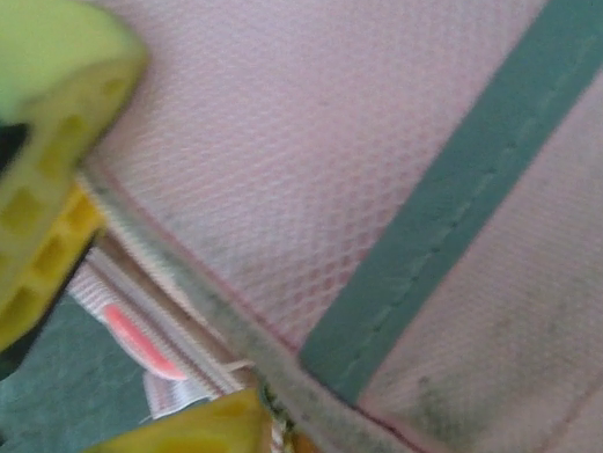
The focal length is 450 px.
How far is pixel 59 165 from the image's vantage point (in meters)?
0.076

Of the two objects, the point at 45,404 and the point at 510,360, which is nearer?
the point at 510,360

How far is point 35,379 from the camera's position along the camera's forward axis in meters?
0.302

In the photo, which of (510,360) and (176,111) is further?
(176,111)

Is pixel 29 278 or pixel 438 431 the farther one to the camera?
pixel 29 278

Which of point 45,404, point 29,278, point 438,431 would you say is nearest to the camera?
point 438,431

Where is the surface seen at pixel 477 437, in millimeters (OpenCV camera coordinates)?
(25, 29, 61)

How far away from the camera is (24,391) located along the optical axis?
0.305m

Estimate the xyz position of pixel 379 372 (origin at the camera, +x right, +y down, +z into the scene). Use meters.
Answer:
(0.011, 0.020, 0.061)

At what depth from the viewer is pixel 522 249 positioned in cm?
6.5

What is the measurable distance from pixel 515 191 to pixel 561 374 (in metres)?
0.027

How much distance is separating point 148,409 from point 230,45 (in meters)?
0.226

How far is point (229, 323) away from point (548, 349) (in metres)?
0.047

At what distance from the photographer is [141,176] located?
0.265 feet

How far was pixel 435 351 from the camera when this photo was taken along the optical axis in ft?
0.209

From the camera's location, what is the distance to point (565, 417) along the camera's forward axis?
0.194 feet

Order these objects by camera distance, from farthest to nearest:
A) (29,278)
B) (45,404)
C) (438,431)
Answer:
(45,404)
(29,278)
(438,431)

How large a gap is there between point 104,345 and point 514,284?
0.886ft

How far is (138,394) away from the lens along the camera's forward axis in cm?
25.7

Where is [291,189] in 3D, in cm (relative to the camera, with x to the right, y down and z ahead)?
(-0.2, -0.6, 7.4)

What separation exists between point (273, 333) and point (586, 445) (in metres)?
0.045

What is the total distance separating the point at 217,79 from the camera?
0.084 m

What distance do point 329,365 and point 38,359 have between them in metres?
0.311
